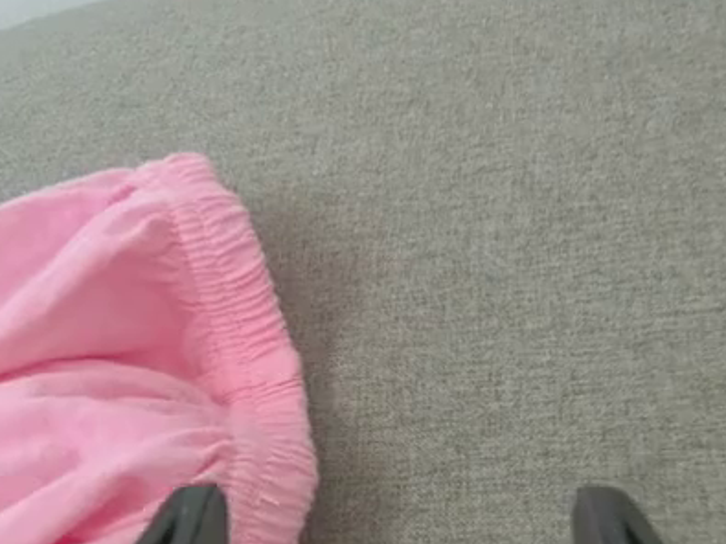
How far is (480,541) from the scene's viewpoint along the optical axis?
7.01 inches

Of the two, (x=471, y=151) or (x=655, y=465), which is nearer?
(x=655, y=465)

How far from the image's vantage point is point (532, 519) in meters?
0.178

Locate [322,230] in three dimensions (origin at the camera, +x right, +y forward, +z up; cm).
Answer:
(-1.1, 25.7, 1.1)

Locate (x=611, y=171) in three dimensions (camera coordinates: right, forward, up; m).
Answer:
(0.064, 0.239, 0.025)

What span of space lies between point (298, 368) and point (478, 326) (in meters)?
0.044

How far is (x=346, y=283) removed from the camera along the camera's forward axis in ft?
0.782

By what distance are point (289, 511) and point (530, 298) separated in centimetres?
7.8

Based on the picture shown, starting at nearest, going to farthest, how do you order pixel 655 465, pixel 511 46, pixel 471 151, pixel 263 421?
pixel 655 465
pixel 263 421
pixel 471 151
pixel 511 46

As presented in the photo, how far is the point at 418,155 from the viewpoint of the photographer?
270 mm

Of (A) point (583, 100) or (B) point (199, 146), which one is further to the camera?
(B) point (199, 146)

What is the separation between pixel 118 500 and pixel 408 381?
0.235 ft

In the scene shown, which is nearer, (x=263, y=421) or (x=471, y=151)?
(x=263, y=421)

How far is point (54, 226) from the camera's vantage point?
0.228m

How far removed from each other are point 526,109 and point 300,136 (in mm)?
71

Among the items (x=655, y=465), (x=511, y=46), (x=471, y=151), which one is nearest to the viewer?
(x=655, y=465)

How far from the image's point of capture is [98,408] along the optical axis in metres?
0.185

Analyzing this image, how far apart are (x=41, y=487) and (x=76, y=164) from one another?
0.571 feet

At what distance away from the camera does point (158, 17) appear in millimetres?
419

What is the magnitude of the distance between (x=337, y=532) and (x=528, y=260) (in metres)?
0.082

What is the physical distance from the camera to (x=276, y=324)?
0.700ft

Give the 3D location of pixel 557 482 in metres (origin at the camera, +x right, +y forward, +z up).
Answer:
(0.040, 0.182, -0.043)

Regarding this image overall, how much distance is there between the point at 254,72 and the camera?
34.0 centimetres
